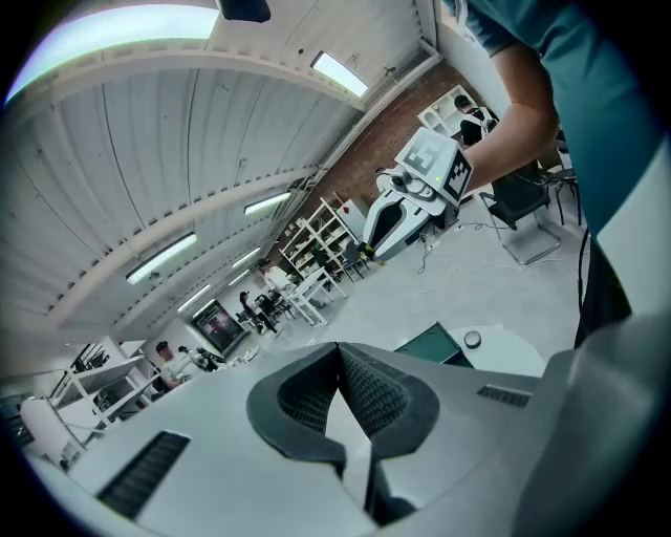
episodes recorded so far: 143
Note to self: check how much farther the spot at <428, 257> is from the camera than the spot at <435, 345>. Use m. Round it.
2.8 m, approximately.
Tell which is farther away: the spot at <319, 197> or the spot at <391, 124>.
The spot at <319, 197> is deeper.
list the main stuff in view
I can see gripper jaws, a second gripper with square markers, a person's arm, chairs, white shelves, a white table, people in the background and ceiling lights.
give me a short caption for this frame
Fisheye gripper view of a busy workshop
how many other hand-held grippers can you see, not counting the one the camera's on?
There is one other gripper, held by the person on the right.
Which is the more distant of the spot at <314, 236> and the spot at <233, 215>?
The spot at <314, 236>, it's more distant.
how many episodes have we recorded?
143 episodes
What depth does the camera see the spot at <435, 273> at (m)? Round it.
2.8 m.
